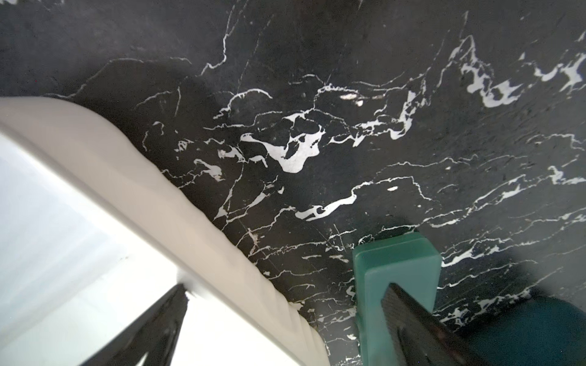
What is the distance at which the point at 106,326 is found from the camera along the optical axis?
0.412ft

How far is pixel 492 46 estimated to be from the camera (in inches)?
5.18

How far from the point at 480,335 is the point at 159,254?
37.8 cm

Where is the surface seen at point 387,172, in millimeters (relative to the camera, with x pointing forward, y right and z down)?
(162, 80, -4)

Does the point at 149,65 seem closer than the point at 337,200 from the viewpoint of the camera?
Yes

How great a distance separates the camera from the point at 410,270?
0.171m

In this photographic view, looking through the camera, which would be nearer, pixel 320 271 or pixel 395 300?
pixel 395 300

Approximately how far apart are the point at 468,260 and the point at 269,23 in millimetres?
276

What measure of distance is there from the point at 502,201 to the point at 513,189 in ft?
0.040

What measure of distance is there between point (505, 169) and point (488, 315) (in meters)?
0.206

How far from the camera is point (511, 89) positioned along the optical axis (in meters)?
0.144

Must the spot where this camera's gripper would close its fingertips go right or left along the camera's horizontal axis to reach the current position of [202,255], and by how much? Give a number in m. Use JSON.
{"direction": "left", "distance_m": 0.049}

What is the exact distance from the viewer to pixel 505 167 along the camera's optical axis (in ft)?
0.559

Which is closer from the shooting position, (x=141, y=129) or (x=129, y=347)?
(x=129, y=347)

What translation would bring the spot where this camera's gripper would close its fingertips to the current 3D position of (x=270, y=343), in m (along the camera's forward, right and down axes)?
(0.032, -0.010, 0.046)

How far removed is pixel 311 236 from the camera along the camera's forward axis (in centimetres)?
18.2

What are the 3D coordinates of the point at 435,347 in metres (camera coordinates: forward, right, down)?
(0.067, 0.049, 0.052)

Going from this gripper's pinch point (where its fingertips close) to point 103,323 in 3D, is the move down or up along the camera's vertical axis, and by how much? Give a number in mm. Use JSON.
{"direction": "down", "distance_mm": 32}

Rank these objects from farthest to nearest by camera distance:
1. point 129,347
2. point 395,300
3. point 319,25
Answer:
point 319,25 → point 395,300 → point 129,347

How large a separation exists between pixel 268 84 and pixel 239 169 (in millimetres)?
58

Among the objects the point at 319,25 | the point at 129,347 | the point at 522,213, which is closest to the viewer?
the point at 129,347

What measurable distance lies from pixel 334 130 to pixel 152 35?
0.394 ft

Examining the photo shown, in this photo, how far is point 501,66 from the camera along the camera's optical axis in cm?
13.7

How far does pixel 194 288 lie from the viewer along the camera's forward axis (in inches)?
3.93

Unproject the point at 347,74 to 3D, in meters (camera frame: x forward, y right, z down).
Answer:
(0.130, 0.039, -0.062)

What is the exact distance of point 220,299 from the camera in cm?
10.7

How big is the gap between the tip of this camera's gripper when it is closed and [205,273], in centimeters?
4.6
